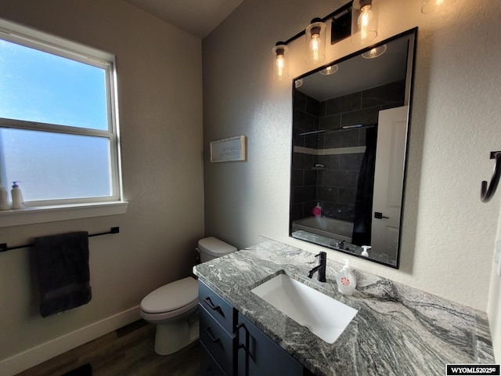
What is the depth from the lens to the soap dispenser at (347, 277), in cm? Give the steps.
Edge pixels: (345, 259), (352, 295)
Physical size parallel to the image plane ≈ 16.5 cm
Apparent size = √((352 - 345)² + (295 - 259)²) = 37 px
Focal length ≈ 200 px
Depth = focal length × physical size / apparent size = 200 × 16.5 / 37 = 89.2 cm
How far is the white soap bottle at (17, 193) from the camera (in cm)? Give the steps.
Edge pixels: (16, 181), (18, 209)
Physical size parallel to the image plane ≈ 18.3 cm
Apparent size = √((18 - 16)² + (209 - 181)²) = 28 px
Depth = focal length × physical size / apparent size = 200 × 18.3 / 28 = 130.7 cm
